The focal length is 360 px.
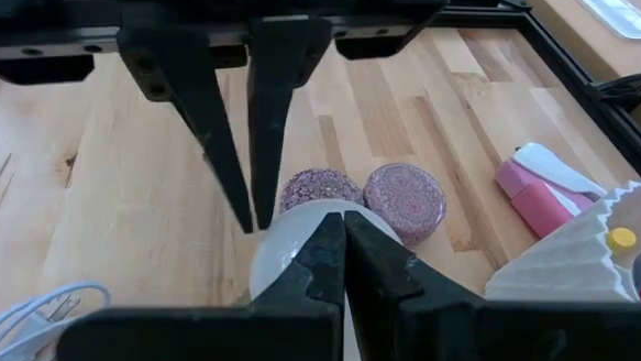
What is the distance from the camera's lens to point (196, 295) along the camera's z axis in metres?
0.240

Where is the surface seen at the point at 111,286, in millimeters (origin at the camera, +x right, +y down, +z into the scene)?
(-141, 72, 236)

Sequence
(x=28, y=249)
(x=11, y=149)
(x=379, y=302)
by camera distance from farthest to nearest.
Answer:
(x=11, y=149)
(x=28, y=249)
(x=379, y=302)

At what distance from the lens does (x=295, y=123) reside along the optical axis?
342 millimetres

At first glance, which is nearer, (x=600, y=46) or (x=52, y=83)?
(x=52, y=83)

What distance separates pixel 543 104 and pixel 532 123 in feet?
0.138

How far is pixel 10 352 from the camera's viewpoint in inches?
7.53

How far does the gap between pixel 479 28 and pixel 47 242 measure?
0.536 meters

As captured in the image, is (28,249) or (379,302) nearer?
(379,302)

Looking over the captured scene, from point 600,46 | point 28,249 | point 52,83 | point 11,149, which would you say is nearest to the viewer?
point 52,83

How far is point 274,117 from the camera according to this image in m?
0.132

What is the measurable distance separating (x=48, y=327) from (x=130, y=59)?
7.50 inches

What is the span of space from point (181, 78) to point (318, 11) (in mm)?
62

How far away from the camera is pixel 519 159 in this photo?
0.307m

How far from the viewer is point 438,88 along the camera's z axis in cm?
39.8

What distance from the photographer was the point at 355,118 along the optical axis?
35.6 cm

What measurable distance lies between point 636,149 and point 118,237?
19.05 inches

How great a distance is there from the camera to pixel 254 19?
134mm

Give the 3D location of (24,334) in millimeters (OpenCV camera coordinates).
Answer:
(-181, 94, 212)

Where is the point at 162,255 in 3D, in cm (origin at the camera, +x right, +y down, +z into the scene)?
(-11.4, 5.4, 25.2)

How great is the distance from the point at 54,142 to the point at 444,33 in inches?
17.97

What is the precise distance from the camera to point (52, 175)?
27.7 centimetres
